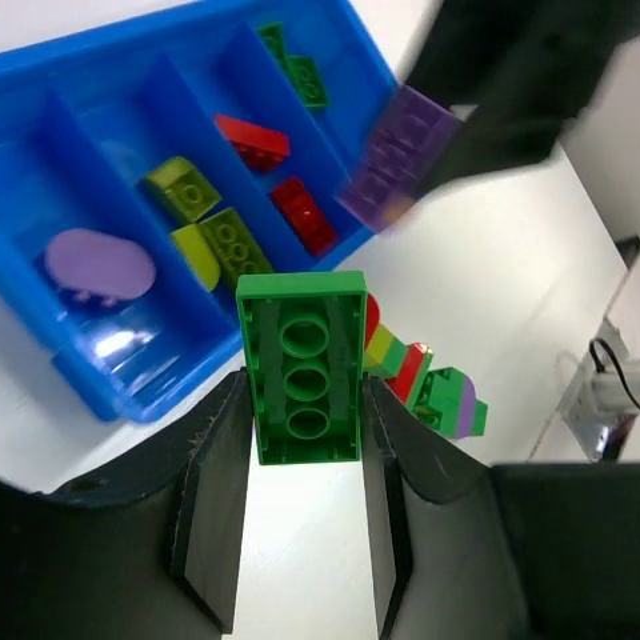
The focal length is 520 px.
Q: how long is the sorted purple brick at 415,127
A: Somewhere around 7 cm.
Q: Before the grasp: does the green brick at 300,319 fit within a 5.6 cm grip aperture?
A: yes
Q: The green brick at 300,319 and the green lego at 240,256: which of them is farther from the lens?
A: That would be the green lego.
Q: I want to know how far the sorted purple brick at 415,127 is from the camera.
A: Somewhere near 26 cm.
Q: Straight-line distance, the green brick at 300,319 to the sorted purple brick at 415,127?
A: Just about 16 cm.
